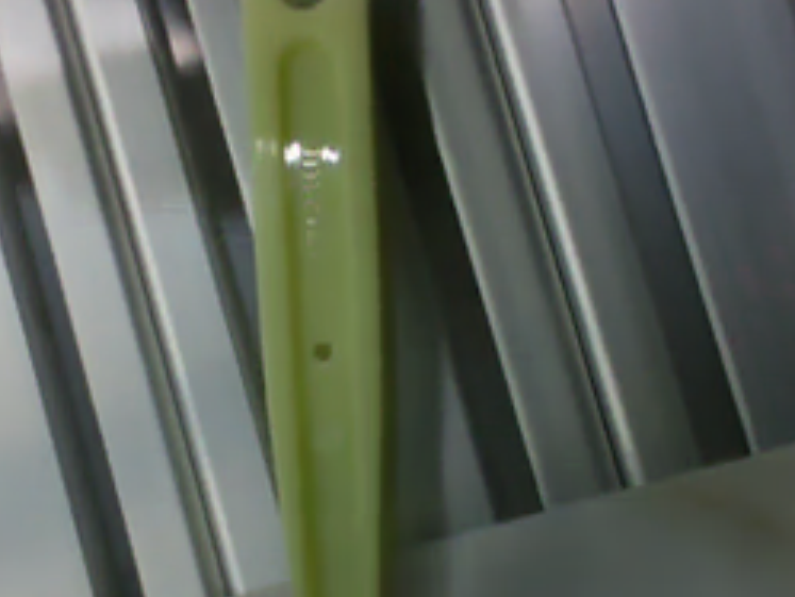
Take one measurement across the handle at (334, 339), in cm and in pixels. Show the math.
True size ≈ 2.3 cm
Edge pixels: (262, 344), (383, 337)
Size in pixels = √((383 − 262)² + (344 − 337)²) = 121 px
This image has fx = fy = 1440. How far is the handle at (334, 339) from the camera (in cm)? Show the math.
Depth = focal length × true size ÷ size in pixels = 1440 × 2.3 ÷ 121 = 27.4 cm
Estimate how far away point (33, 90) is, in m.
0.288
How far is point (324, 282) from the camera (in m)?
0.272
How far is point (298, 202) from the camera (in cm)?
27.3
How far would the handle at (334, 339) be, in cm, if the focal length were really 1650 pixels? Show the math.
Depth = focal length × true size ÷ size in pixels = 1650 × 2.3 ÷ 121 = 31.4 cm
